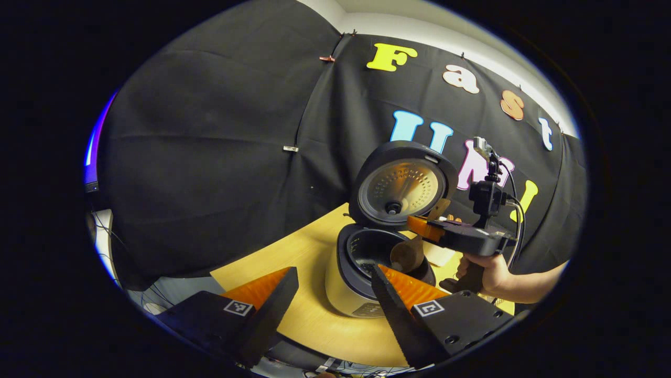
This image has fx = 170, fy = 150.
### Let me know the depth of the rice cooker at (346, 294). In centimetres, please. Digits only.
23.9

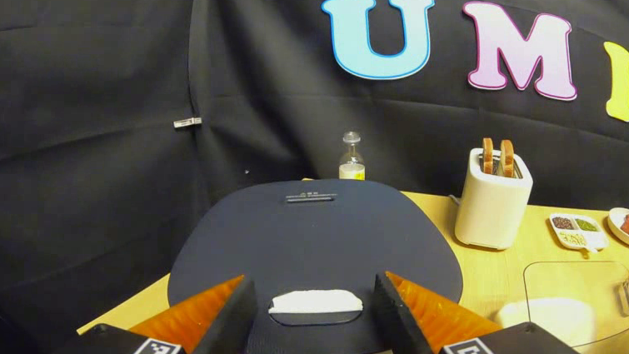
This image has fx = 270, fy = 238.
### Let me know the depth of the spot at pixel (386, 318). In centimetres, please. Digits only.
11.5

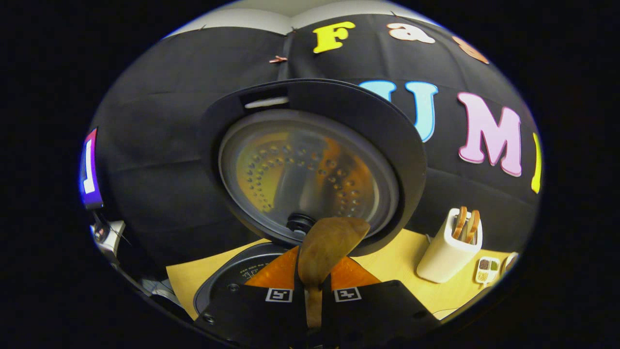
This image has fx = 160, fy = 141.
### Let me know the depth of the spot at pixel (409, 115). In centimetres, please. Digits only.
47.6

